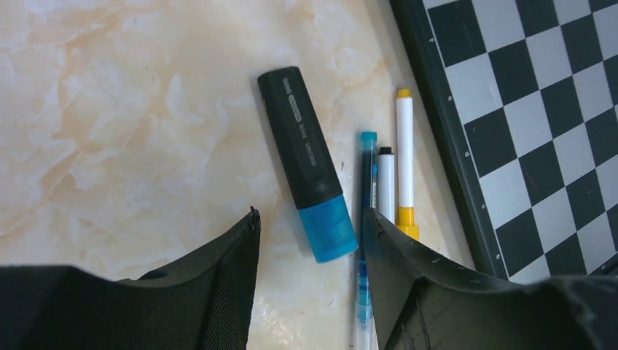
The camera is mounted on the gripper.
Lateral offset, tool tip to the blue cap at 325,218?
0.6 centimeters right.
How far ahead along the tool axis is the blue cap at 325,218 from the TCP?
0.8 centimeters.
